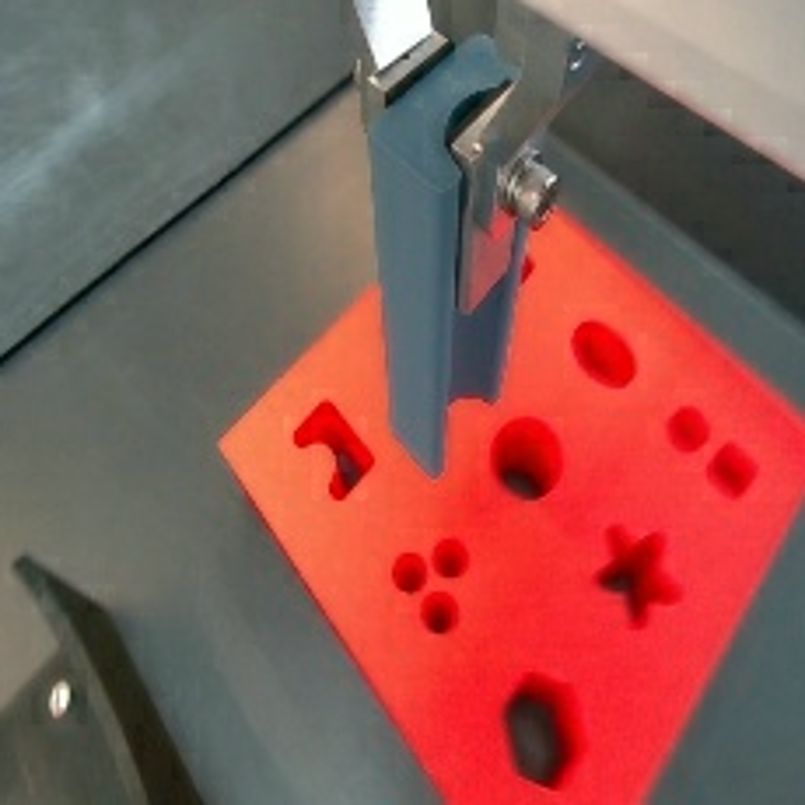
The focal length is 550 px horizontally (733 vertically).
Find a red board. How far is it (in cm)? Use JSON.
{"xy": [593, 544], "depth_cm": 26.3}
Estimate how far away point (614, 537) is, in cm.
26.9
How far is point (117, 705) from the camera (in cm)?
24.1
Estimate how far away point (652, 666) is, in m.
0.239
